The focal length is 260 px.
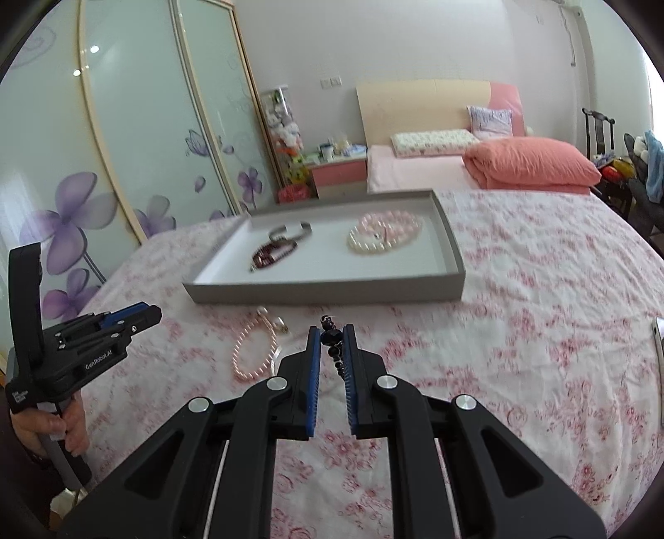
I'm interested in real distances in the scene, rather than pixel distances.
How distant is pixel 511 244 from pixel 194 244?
559 mm

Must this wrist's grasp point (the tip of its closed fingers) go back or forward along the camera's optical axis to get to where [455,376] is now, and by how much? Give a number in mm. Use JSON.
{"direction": "forward", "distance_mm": 39}

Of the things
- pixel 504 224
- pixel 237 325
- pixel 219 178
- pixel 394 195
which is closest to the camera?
pixel 237 325

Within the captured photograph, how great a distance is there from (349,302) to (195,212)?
1372 mm

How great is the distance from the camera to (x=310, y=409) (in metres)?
0.068

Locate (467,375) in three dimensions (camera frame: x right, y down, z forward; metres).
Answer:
(0.105, 0.081, 0.165)

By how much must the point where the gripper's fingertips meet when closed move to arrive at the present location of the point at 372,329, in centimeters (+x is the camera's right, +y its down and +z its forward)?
(3.5, 1.8, 9.6)

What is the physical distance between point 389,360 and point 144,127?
1.421m

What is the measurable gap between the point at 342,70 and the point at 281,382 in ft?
7.729

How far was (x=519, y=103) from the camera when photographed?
142.8cm

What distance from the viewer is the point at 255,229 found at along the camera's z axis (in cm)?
44.8

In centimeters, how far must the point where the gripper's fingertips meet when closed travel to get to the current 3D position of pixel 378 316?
11.5

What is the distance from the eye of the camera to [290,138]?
6.397ft

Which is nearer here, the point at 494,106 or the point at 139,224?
the point at 139,224

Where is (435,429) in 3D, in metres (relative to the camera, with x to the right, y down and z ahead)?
(0.030, 0.047, 0.060)

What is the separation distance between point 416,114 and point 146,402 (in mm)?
2310

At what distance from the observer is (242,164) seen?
1.755 meters

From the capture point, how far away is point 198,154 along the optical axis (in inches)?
51.10

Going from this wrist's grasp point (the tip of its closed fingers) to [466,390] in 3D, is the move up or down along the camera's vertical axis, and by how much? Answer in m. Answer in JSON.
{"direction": "down", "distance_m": 0.053}

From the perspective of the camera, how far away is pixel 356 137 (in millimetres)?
2051

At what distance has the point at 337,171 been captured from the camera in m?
1.929

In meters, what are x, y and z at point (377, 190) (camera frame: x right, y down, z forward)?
(0.235, -0.410, 1.276)

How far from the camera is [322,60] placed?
1.647 metres

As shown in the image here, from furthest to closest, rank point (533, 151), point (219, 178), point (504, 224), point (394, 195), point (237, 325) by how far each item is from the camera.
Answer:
point (219, 178) > point (533, 151) > point (394, 195) > point (504, 224) > point (237, 325)

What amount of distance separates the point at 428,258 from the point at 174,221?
129.4 centimetres

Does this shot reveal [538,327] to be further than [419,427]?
Yes
